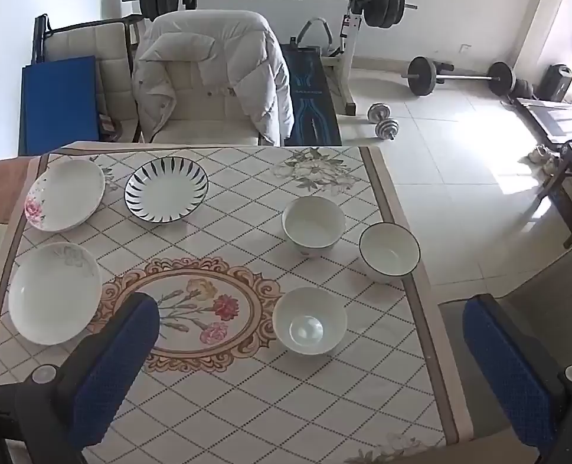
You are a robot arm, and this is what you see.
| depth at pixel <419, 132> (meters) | 2.09 |
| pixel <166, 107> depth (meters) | 1.25 |
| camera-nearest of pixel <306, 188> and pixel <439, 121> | pixel <306, 188> |
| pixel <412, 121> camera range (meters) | 2.15 |
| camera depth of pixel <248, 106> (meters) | 1.25 |
